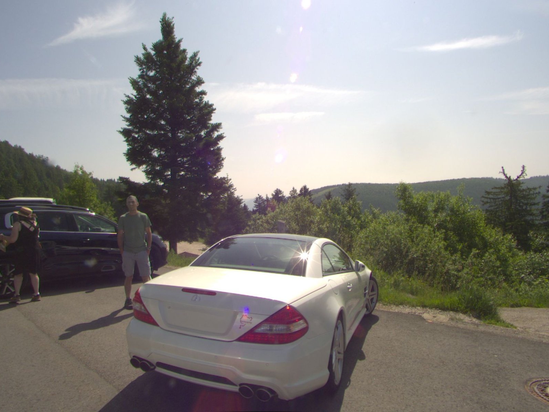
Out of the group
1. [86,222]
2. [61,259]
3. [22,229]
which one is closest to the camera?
[22,229]

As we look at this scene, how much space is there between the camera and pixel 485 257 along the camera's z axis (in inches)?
592

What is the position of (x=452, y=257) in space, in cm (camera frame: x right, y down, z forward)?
(730, 203, 1415)

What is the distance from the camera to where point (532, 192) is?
51.4 metres

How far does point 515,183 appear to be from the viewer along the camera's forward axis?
50.4 m

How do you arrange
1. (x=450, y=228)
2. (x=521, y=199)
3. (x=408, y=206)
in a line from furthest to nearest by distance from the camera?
(x=521, y=199) > (x=408, y=206) > (x=450, y=228)

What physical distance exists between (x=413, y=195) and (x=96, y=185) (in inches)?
741

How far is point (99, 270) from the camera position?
709 centimetres

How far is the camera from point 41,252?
5.83 metres

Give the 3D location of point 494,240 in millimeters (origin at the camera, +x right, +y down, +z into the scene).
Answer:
(9832, 1498, 15538)

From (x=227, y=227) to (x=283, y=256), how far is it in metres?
24.9

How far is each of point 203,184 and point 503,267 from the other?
13.7 m

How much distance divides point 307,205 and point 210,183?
797 cm

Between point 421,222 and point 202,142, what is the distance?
11.4 metres

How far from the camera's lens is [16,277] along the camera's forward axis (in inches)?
220

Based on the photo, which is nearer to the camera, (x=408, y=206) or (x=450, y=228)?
(x=450, y=228)

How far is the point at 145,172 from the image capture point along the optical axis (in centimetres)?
1851

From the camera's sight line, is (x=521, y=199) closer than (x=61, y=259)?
No

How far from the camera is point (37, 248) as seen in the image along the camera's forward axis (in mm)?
5687

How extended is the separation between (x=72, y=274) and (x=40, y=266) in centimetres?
93

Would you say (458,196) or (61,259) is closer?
(61,259)

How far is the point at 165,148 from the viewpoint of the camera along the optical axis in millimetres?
16681

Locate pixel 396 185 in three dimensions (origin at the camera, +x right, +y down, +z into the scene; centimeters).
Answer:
(585, -92, 1656)
